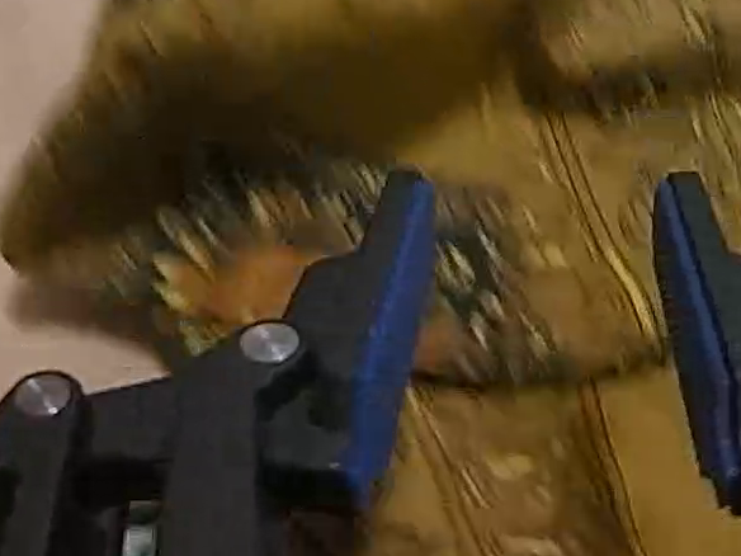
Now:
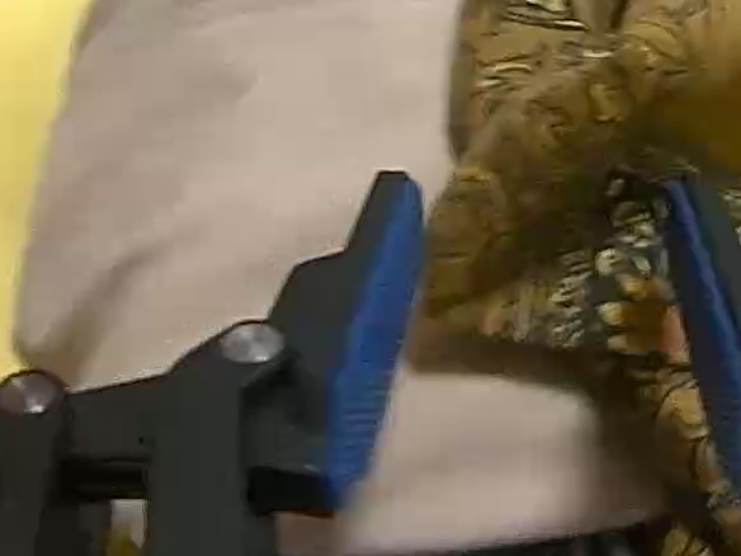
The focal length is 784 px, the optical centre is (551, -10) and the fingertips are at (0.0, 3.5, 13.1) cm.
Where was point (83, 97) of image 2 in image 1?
out of view
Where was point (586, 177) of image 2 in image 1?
[162, 152]
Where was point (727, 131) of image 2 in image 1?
[331, 110]
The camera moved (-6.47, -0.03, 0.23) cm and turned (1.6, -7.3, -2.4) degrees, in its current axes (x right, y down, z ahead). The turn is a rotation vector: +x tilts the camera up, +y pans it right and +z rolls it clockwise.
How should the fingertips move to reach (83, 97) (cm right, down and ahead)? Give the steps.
Match in image 1: out of view, so can't triangulate
Depth by eye ≈ 18.2 cm
Right of the camera ≈ -12.6 cm
Down from the camera ≈ 2.9 cm
Offset = (right, down, depth) - fingertips = (-12.6, 2.9, 18.2) - (0.0, 3.5, 13.1) = (-12.6, -0.6, 5.1) cm
Between the fingers? no
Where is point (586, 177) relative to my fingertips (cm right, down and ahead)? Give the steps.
Match in image 1: (162, 152)
Lens distortion: too large to triangulate
Depth by eye ≈ 12.9 cm
Right of the camera = (x - centre x) × depth / focal length = (586 - 551) × 12.9 / 784 = 0.6 cm
Down from the camera = (y - centre y) × depth / focal length = (177 - (-10)) × 12.9 / 784 = 3.1 cm
Offset = (right, down, depth) - fingertips = (0.6, 3.1, 12.9) - (0.0, 3.5, 13.1) = (0.6, -0.4, -0.2) cm
Between the fingers? yes
